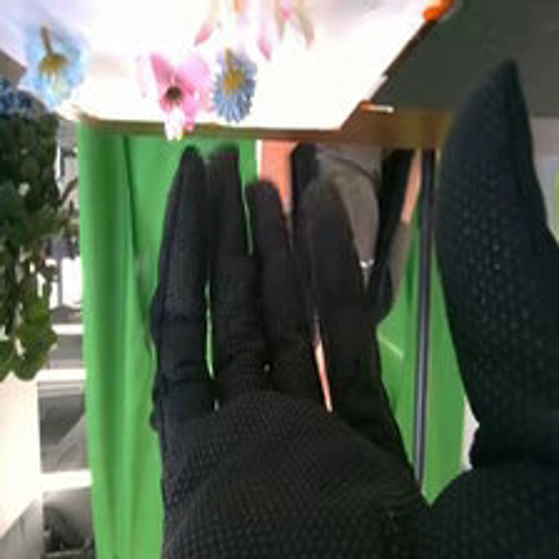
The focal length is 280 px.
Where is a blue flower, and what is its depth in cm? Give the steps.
Pixel: (235, 83)
Endpoints: (215, 83), (252, 91)
Size in pixels = sqrt((252 - 215)^2 + (91 - 83)^2) = 38 px
Actual size: about 2.9 cm
Distance = focal length * actual size / size in pixels = 280 * 2.9 / 38 = 21.4 cm
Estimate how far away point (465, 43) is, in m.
0.193
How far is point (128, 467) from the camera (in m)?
1.325
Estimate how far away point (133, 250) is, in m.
1.277
